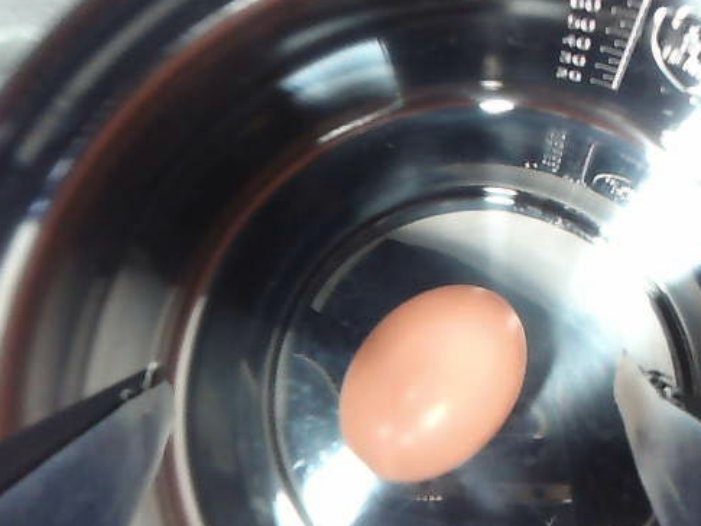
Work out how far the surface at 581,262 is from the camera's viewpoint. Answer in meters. The distance between the lens and the surface at 581,262 is 0.222 m.
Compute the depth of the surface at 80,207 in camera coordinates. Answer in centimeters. In camera coordinates, the surface at 80,207 has a depth of 15.6 cm.
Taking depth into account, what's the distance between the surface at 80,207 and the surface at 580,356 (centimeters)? In the real scene, the surface at 80,207 and the surface at 580,356 are separated by 15.7 cm, point to point.
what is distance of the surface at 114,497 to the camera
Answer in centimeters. The surface at 114,497 lies at roughly 11.1 cm from the camera.
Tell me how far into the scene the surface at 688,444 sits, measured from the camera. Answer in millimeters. Measured from the camera, the surface at 688,444 is 104 mm away.
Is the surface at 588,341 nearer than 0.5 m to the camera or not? yes
